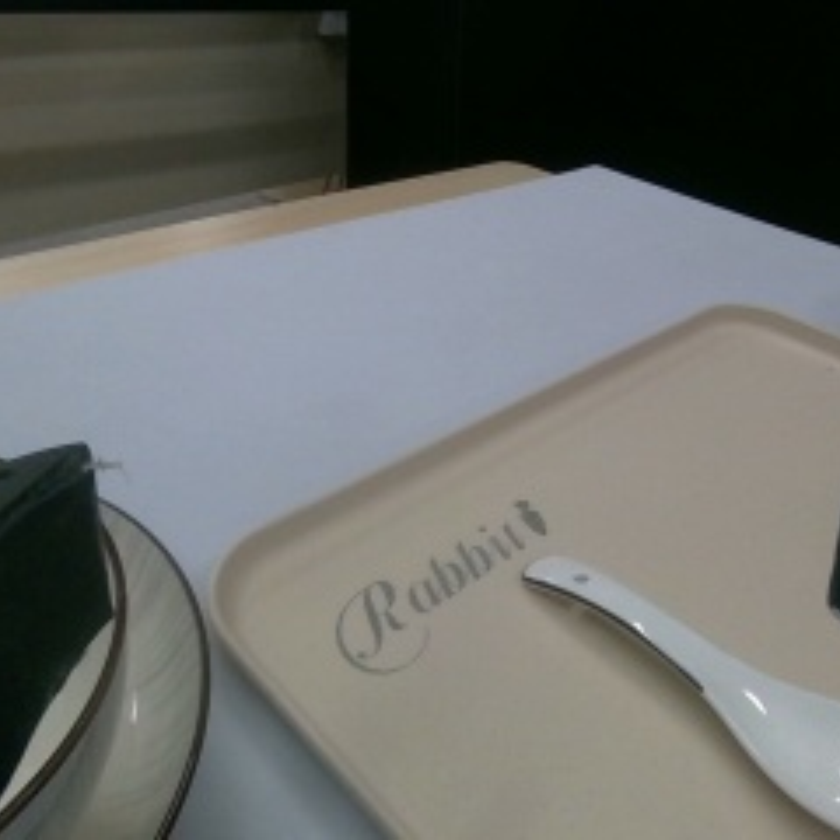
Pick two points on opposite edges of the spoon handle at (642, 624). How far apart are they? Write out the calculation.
True span ≈ 6.9 cm
Opposite edges: (540, 560), (732, 682)
Span in the image = √((732 − 540)² + (682 − 560)²) = 227 px
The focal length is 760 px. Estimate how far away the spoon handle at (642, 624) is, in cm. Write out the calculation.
Distance = focal length × true span ÷ span in the image = 760 × 6.9 ÷ 227 = 23.1 cm
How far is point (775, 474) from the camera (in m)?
0.328
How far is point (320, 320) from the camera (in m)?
0.409
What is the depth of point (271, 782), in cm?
19.7
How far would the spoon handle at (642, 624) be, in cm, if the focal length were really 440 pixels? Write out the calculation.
Distance = focal length × true span ÷ span in the image = 440 × 6.9 ÷ 227 = 13.4 cm
